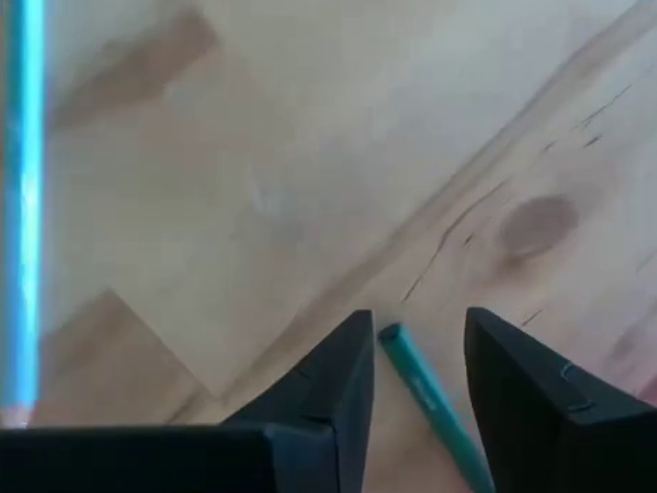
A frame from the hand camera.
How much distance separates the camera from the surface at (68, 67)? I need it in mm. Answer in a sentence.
From where the picture was taken, the surface at (68, 67) is about 121 mm away.
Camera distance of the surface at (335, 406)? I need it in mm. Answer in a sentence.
Along the camera's viewing axis, the surface at (335, 406) is 62 mm out.
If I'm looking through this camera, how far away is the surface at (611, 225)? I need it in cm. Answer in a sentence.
The estimated depth of the surface at (611, 225) from the camera is 14.0 cm.
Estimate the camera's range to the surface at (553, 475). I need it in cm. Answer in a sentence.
In this image, the depth of the surface at (553, 475) is roughly 5.9 cm.
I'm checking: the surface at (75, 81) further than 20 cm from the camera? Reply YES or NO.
NO
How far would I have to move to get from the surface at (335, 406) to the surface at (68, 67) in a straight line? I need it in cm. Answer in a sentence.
The distance separating the surface at (335, 406) and the surface at (68, 67) is roughly 11.0 cm.
